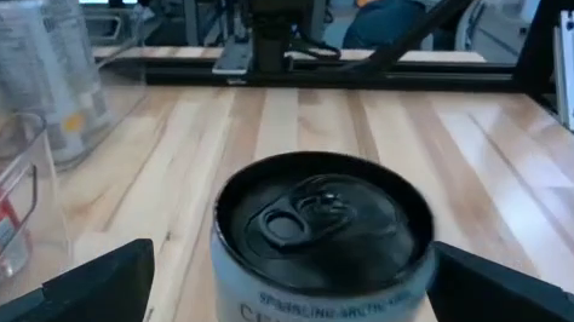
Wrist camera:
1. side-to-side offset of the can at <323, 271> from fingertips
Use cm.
Right: 0.5 cm.
